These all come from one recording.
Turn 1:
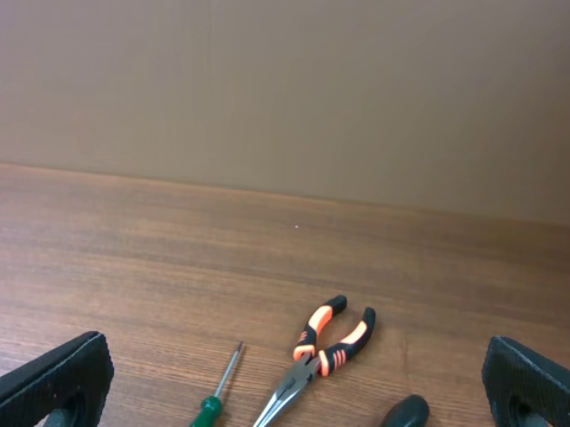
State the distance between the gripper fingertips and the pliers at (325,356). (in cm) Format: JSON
{"answer_cm": 24.0}
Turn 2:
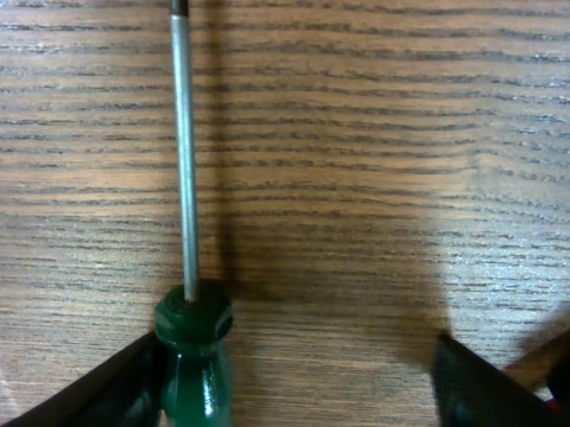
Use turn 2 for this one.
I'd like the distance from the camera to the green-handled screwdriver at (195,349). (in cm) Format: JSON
{"answer_cm": 8.2}
